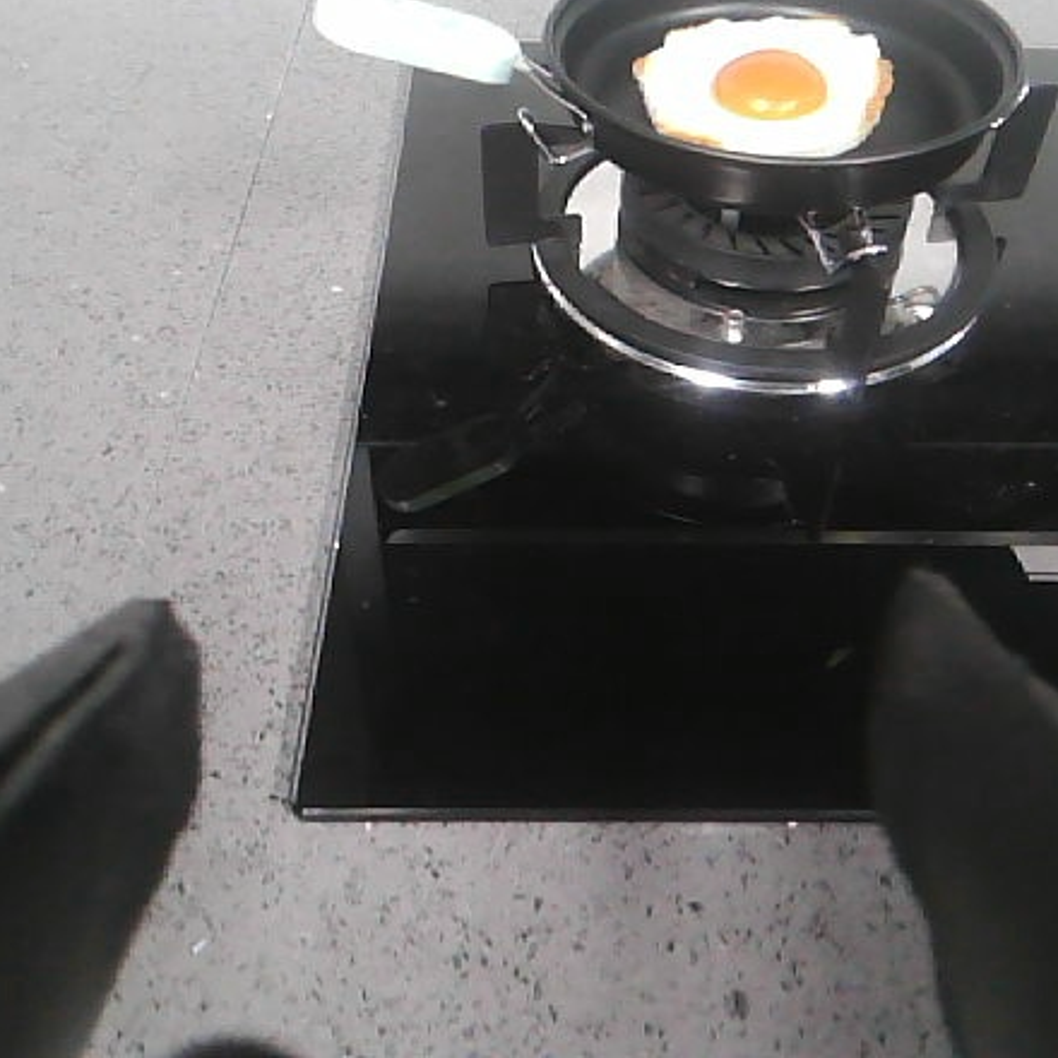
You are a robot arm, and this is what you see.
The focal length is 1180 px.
The longest measurement of the pale green handle is around 65 mm.
The range from the camera to the fried egg is 409 mm.
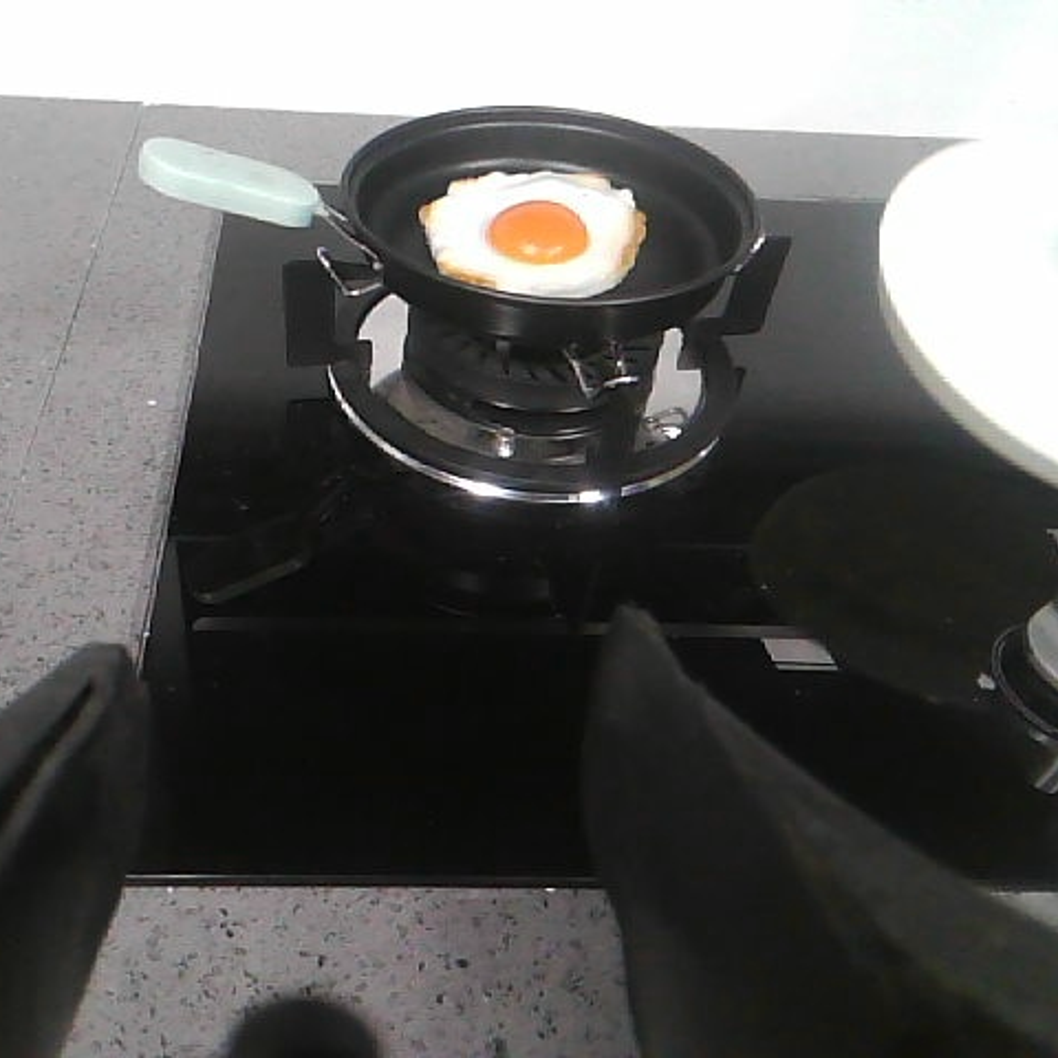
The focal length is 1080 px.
The range from the camera to the black frying pan is 456 mm.
